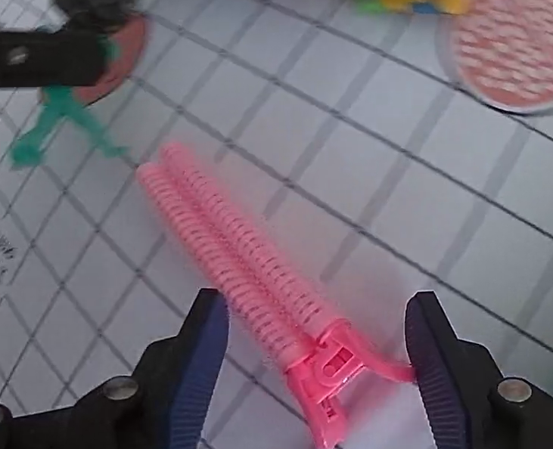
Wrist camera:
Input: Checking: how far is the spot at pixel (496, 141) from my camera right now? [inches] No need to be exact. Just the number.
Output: 5
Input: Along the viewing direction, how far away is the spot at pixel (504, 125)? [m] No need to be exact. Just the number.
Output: 0.14
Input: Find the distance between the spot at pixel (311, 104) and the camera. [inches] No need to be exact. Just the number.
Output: 6
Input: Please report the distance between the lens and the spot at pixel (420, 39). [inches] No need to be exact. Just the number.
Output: 6
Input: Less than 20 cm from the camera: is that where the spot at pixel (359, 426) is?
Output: Yes.
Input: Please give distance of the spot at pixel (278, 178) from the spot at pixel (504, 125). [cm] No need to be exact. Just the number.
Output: 8
